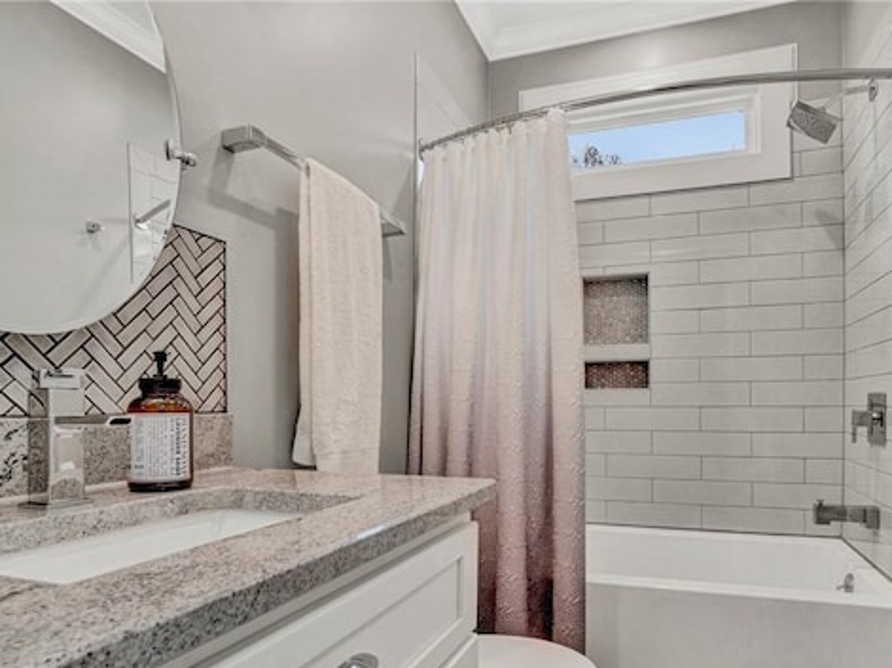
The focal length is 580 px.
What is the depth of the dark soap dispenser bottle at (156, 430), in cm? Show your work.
Edge pixels: (160, 349), (161, 491)
Actual size ≈ 22.2 cm
Apparent size = √((161 - 160)² + (491 - 349)²) = 142 px
Distance from the camera = focal length · actual size / apparent size = 580 · 22.2 / 142 = 90.7 cm
